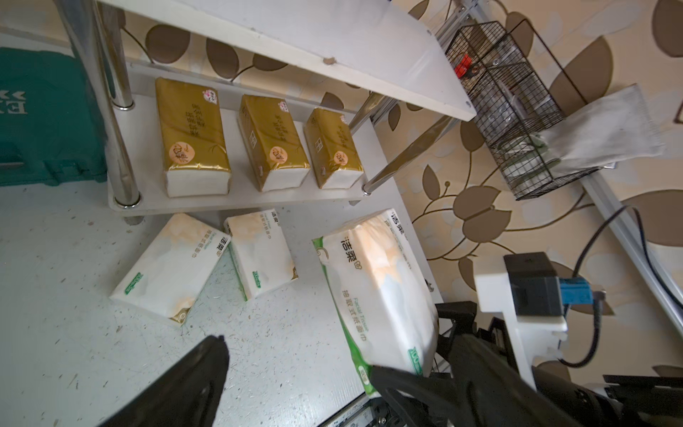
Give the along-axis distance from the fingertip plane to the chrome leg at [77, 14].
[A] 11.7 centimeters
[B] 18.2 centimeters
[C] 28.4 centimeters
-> [A] 11.7 centimeters
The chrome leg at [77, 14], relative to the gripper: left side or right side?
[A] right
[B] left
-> [B] left
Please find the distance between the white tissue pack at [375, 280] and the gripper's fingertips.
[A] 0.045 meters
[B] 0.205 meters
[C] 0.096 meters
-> [C] 0.096 meters
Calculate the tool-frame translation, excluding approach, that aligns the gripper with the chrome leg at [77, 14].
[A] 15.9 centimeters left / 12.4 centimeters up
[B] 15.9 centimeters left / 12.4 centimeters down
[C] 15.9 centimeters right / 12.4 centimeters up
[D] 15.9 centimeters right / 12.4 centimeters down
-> [A] 15.9 centimeters left / 12.4 centimeters up
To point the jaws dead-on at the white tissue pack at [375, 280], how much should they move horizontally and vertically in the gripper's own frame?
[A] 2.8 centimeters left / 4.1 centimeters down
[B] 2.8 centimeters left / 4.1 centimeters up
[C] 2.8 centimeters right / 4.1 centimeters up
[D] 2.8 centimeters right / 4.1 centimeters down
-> [D] 2.8 centimeters right / 4.1 centimeters down
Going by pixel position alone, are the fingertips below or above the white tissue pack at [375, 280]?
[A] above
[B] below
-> [B] below
